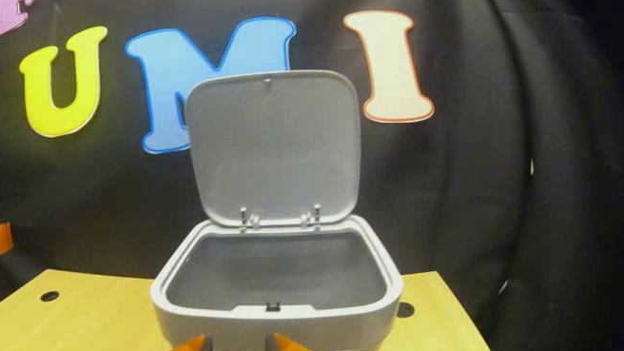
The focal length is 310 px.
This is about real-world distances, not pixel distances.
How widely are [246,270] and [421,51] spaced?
0.62 metres

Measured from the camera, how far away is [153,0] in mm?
523

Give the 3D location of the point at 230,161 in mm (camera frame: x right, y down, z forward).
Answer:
(-90, -19, 333)

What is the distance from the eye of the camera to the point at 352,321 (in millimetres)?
189

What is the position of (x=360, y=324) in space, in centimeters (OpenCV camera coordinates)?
(4.0, 11.6, 19.1)

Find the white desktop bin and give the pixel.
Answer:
(277, 308)

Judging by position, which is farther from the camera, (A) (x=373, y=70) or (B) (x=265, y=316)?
(A) (x=373, y=70)

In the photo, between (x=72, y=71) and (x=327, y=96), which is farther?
(x=72, y=71)

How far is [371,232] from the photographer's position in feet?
1.07

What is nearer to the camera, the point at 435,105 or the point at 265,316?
the point at 265,316

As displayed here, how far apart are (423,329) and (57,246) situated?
921 mm

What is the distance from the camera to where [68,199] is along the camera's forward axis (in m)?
0.57

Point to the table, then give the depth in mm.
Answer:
(37,346), 294 mm

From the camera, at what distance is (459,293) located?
0.72 meters

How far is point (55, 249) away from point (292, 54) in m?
0.82

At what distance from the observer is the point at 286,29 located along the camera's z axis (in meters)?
0.57

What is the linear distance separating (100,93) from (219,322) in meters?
0.64

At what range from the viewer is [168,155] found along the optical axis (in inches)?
22.98

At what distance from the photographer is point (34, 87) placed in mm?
507
